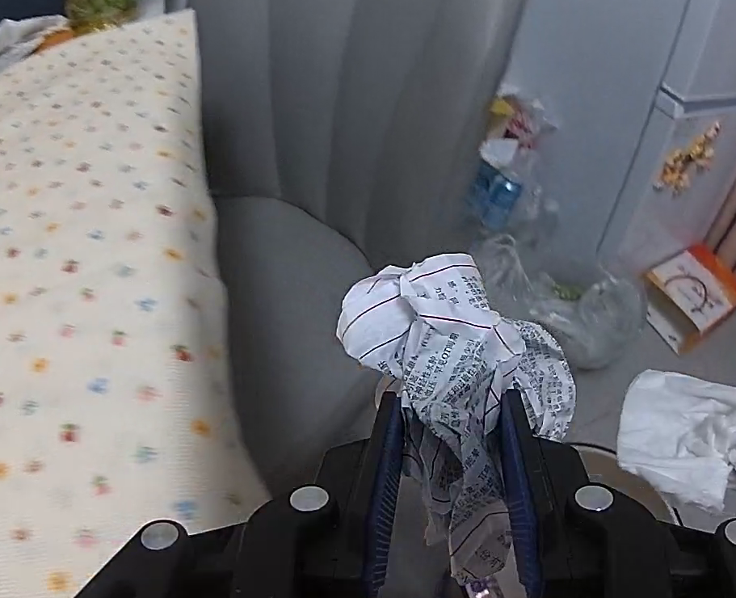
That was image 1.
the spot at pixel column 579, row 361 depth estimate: 909 millimetres
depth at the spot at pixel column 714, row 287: 1024 millimetres
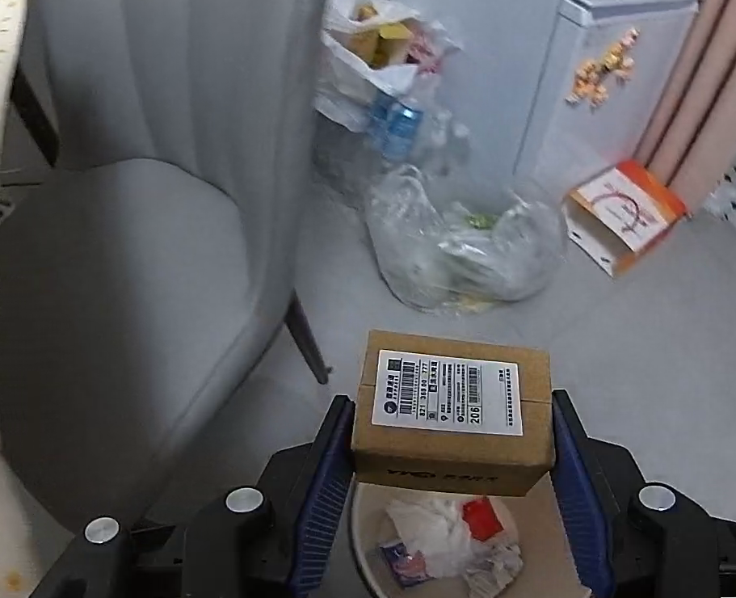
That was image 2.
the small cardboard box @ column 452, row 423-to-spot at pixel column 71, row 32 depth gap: 375 millimetres
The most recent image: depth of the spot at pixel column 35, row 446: 399 millimetres
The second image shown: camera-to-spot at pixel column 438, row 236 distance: 866 millimetres
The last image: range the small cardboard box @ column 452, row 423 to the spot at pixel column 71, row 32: 657 millimetres
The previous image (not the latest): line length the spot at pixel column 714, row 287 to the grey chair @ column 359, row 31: 1056 millimetres
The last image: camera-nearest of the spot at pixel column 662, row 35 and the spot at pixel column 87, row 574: the spot at pixel column 87, row 574
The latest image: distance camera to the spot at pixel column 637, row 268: 1062 millimetres
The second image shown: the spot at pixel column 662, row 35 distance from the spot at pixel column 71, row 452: 1161 millimetres
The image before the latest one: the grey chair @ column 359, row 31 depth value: 504 millimetres
